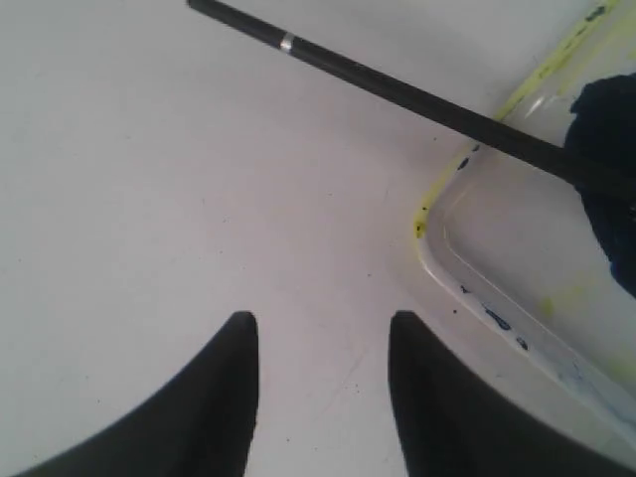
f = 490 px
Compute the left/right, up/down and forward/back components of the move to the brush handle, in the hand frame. 0.134 metres right, then 0.005 metres up, then 0.138 metres forward.
